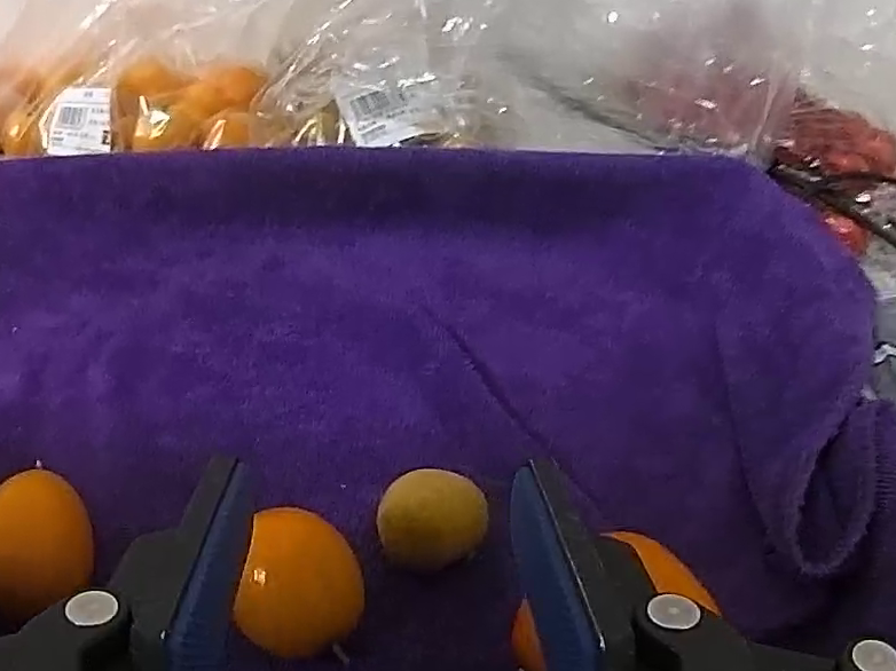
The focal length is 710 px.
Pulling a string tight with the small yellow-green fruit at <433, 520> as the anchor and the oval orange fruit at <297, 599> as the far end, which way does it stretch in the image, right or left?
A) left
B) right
A
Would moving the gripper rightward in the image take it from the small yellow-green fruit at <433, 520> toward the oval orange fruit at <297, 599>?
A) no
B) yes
A
